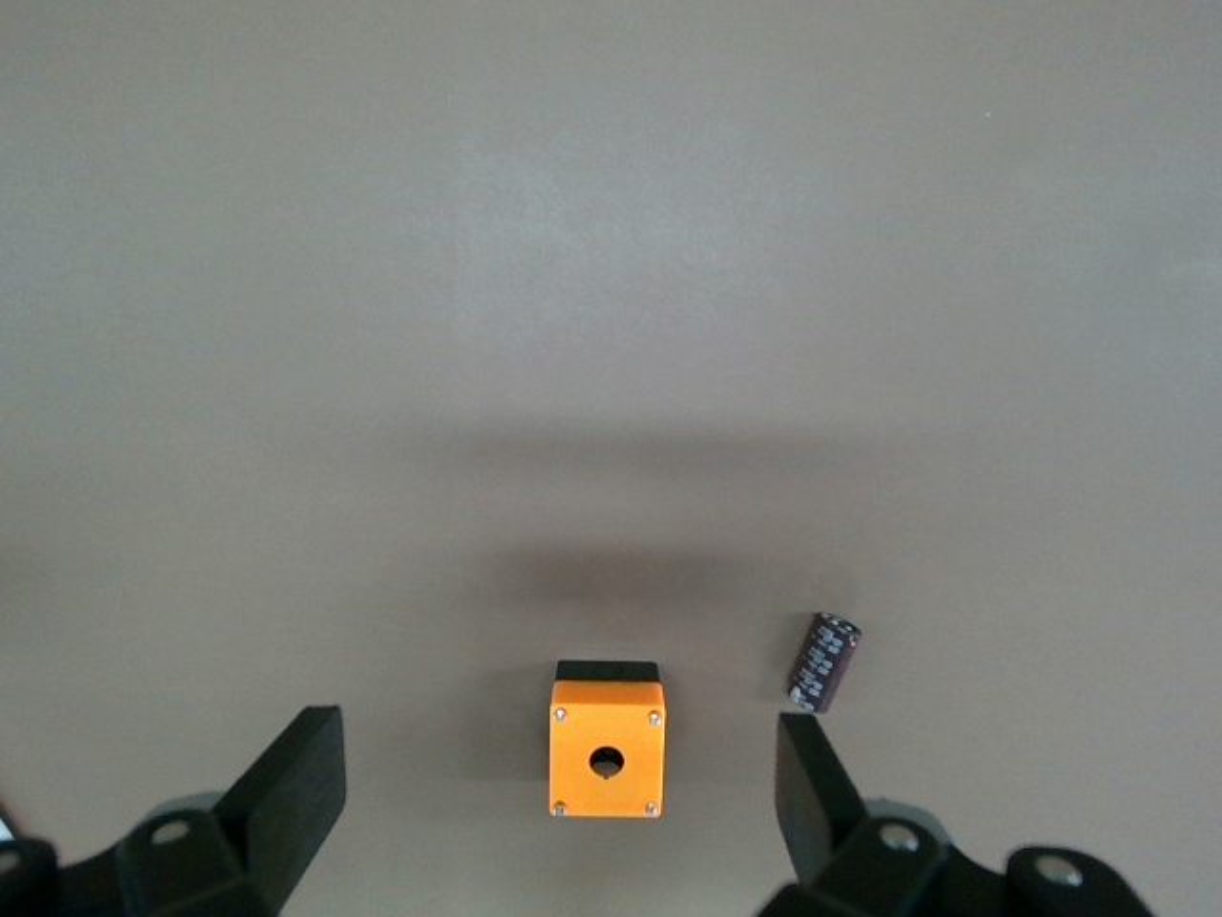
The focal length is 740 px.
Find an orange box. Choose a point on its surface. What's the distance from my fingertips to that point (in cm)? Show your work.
Where the fingertips would meet: pixel (567, 730), depth ≈ 16.4 cm
Orange box: pixel (608, 705), depth ≈ 45.8 cm
Ahead = object depth − fingertip depth = 45.8 − 16.4 = 29.4 cm
Right of the fingertips ≈ 0.6 cm
Down from the fingertips ≈ 9.2 cm
Total distance = √(ahead² + right² + down²) = √(29.4² + 0.6² + 9.2²) = 30.8 cm
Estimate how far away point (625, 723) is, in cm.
45.9
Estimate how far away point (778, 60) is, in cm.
44.6
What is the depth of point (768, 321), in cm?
47.5
